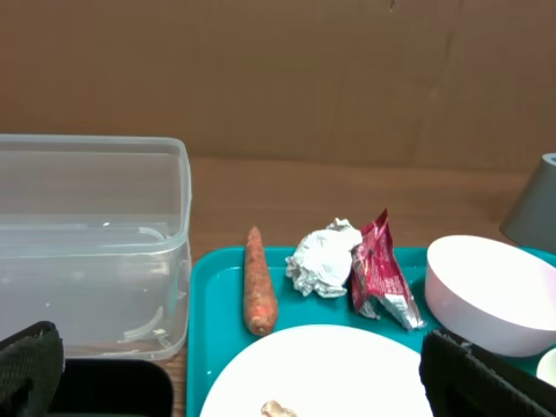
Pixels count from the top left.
Compared with the jaws, is the white tissue near (317,270) on the left or the right? right
Compared with the jaws, is the red shiny snack wrapper on the left or the right? right
Guess how far the white tissue near (317,270) is from the lens. I need it in cm. 33.3
How far in front of the end effector tip, along its axis, is the red shiny snack wrapper in cm? 20.3
